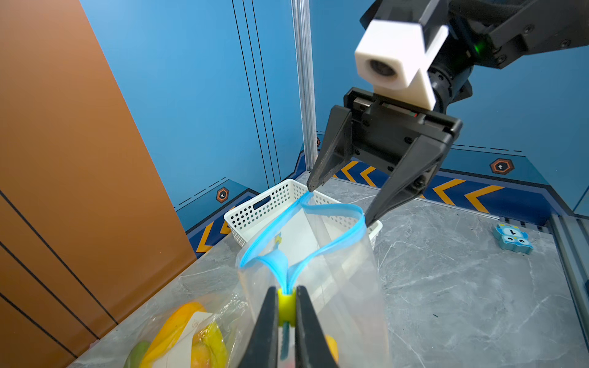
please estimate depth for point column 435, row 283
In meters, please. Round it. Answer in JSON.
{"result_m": 0.43}
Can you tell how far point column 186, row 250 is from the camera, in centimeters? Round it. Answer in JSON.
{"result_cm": 57}
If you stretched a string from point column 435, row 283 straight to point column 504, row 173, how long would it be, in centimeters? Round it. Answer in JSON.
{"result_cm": 38}
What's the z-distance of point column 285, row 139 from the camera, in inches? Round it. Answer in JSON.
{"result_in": 32}
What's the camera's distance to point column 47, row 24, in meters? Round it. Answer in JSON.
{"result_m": 0.31}
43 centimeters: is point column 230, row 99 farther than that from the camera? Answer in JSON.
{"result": true}
